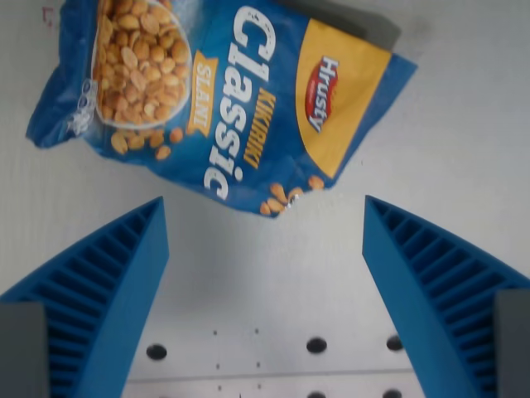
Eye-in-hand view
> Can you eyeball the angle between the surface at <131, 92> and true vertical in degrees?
85
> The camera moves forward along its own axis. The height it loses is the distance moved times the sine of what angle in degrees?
67
